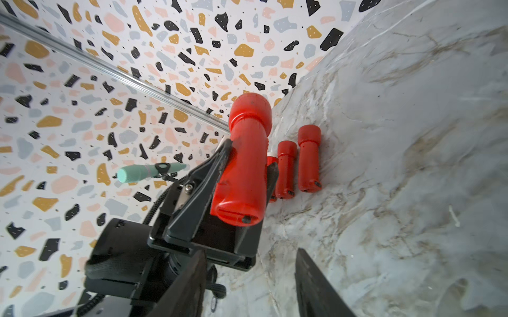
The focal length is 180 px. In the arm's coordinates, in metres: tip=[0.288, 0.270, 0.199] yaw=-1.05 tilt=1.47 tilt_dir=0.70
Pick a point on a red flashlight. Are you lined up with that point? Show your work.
Red flashlight: at (247, 128)
Where the gripper would land, going straight down: (439, 313)
Error right in the image ≈ 0.017 m (measured in the arm's xy plane; from this camera angle, the point appears left of the landing spot)
Error up in the image ≈ 0.092 m
Image right, in the arm's axes = (cos(yaw), sin(yaw)) = (cos(-1.05), sin(-1.05)) = (0.498, -0.867)
Image up, in the arm's axes = (-sin(yaw), cos(yaw)) = (0.867, 0.498)
Move = error right × image right + error up × image up = 0.017 × (0.498, -0.867) + 0.092 × (0.867, 0.498) = (0.088, 0.031) m
New position = tip + move = (0.288, 0.270) + (0.088, 0.031) = (0.376, 0.301) m
Distance to move = √(0.088² + 0.031²) = 0.093 m
Lined up (within 0.02 m)? 0.093 ≥ 0.02, so no
